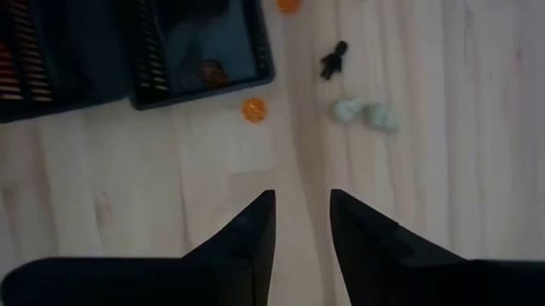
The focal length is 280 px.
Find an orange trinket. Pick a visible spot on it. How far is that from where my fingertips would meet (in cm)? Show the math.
Where the fingertips would meet: pixel (301, 202), depth ~ 10.9 cm
Orange trinket: pixel (210, 71), depth ~ 25.0 cm
Ahead = object depth - fingertip depth = 25.0 - 10.9 = 14.1 cm
Right of the fingertips ~ -6.8 cm
Down from the fingertips ~ -9.4 cm
Total distance = sqrt(ahead**2 + right**2 + down**2) = sqrt(14.1**2 + (-6.8)**2 + (-9.4)**2) = 18.3 cm
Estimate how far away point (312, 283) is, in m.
0.278
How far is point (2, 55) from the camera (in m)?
0.223
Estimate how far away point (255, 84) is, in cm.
20.8
